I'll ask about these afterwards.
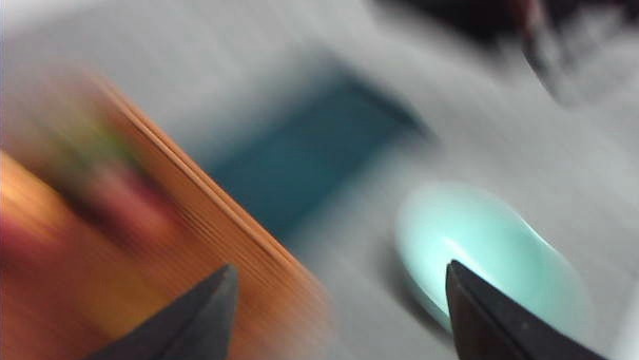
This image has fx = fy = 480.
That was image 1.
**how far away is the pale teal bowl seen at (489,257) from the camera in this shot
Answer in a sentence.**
The distance between the lens and the pale teal bowl seen at (489,257) is 0.438 m.

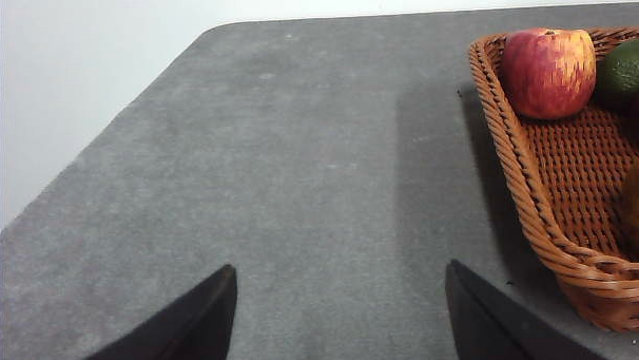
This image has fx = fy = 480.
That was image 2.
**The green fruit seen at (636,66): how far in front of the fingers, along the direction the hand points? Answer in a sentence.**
Along where the gripper points, the separation between its tips and the green fruit seen at (636,66) is 0.260 m.

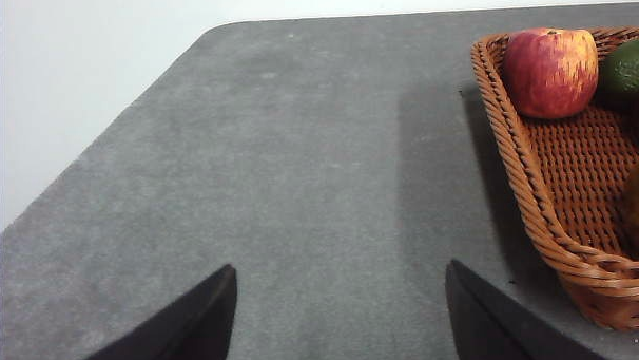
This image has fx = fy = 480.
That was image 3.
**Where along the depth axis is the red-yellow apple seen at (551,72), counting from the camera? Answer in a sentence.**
The distance between the camera and the red-yellow apple seen at (551,72) comes out to 0.354 m.

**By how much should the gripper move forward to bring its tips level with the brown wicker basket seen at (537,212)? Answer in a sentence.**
Ignoring sideways offset, the brown wicker basket seen at (537,212) is ahead of the fingertips along the approach axis by 0.095 m.

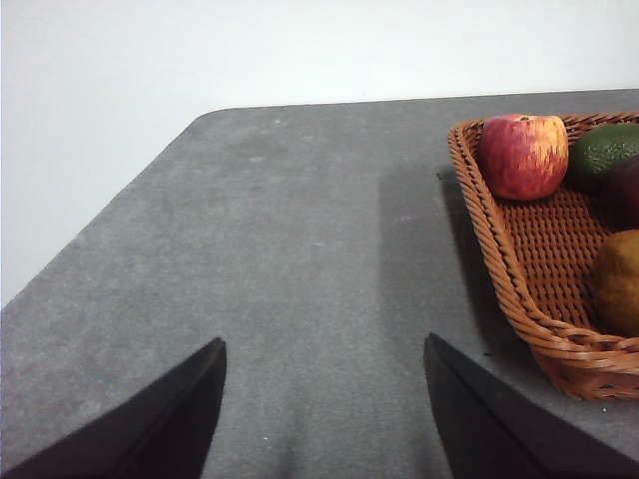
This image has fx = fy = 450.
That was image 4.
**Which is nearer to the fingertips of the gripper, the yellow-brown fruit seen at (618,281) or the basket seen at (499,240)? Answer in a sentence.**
Given the yellow-brown fruit seen at (618,281) and the basket seen at (499,240), the closer one to the gripper is the basket.

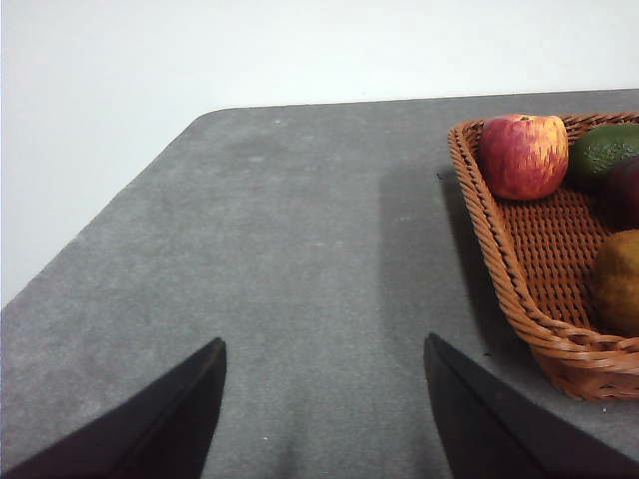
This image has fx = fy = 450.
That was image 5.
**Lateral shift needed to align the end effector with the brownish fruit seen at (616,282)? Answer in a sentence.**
With respect to the gripper tips, the lateral displacement of the brownish fruit seen at (616,282) is 0.156 m to the right.

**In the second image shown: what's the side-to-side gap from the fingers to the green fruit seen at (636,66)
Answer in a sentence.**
Seen from the wrist camera, the green fruit seen at (636,66) is offset from the fingertips by 0.220 m to the right.

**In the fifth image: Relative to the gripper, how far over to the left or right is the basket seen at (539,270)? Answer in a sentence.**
Laterally, the basket seen at (539,270) lies away from the gripper tips by 0.145 m to the right.

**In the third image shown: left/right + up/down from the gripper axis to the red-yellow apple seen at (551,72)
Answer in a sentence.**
Aiming the tool tip at the red-yellow apple seen at (551,72) without moving forward requires 0.151 m to the right and 0.008 m up.

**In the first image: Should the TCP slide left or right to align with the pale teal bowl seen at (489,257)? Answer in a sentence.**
With respect to the fingers, the pale teal bowl seen at (489,257) is located on the right.

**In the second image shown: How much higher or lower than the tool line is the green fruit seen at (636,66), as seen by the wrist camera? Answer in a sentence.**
The vertical component of the green fruit seen at (636,66)'s offset from the gripper axis, in the wrist image, is 0.011 m up.

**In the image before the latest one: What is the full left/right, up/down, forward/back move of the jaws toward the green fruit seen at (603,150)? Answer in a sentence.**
My fingers reach the green fruit seen at (603,150) once I move 0.220 m to the right, 0.011 m up and 0.261 m forward.

